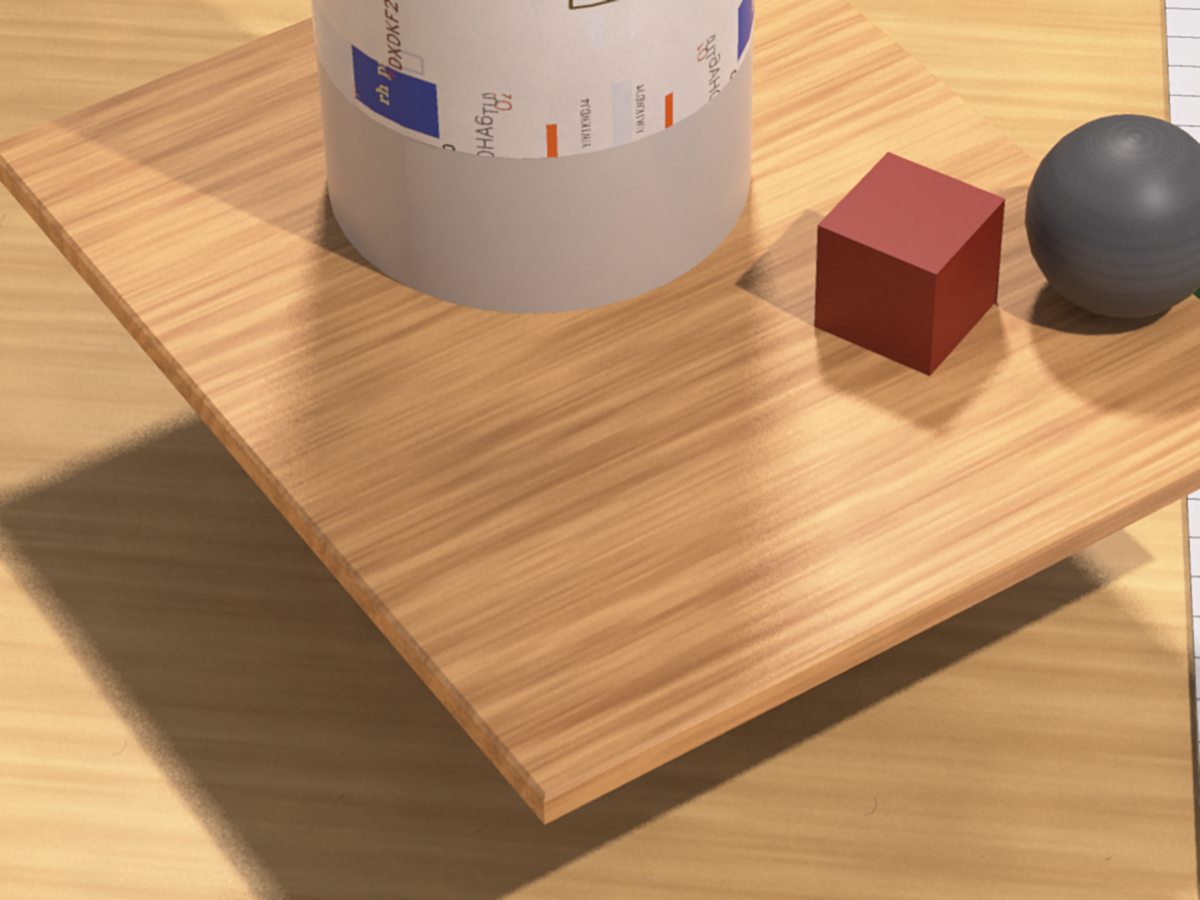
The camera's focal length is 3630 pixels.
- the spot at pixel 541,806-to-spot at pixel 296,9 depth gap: 0.278 metres
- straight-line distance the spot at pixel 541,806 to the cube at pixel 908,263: 0.133 metres
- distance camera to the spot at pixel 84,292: 0.837 metres
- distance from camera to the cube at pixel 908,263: 0.692 metres
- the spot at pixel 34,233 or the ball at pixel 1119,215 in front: the ball at pixel 1119,215
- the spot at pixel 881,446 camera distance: 0.694 metres
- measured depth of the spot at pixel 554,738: 0.642 metres
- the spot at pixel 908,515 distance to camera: 0.681 metres
